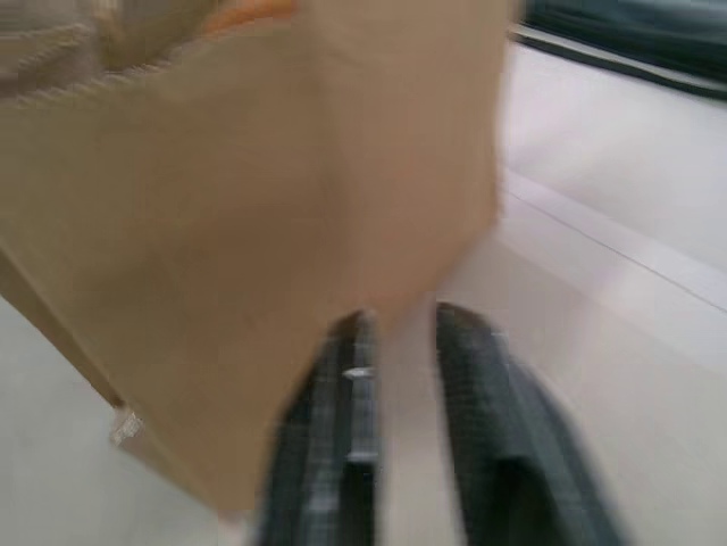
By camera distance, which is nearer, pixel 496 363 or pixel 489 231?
pixel 496 363

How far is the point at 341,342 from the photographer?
0.08m

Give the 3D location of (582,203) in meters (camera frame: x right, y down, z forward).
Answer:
(0.124, -0.039, 0.247)

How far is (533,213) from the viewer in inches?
9.69

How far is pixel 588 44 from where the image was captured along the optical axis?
1.305 feet

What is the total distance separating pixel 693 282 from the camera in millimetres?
203

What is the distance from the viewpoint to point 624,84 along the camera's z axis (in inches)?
13.38

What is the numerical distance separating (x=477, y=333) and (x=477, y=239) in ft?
0.51

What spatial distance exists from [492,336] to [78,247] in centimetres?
7.4

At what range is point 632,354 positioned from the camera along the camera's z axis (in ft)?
0.59

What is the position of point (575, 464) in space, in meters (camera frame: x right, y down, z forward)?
(0.030, 0.026, 0.061)

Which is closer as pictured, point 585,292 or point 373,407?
point 373,407

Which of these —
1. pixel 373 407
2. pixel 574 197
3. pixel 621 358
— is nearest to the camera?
pixel 373 407

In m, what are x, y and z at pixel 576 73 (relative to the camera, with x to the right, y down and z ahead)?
(0.177, -0.162, 0.359)

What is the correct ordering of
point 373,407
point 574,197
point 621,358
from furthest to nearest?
point 574,197
point 621,358
point 373,407

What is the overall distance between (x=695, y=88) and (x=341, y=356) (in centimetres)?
38.5

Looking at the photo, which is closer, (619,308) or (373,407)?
(373,407)

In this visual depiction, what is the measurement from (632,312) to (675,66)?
272 millimetres

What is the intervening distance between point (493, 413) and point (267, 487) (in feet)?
0.11

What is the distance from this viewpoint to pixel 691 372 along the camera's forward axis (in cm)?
17.3

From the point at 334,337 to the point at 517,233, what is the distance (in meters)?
0.18

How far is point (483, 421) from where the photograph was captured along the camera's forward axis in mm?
64

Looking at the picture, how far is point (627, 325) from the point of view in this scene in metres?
0.19
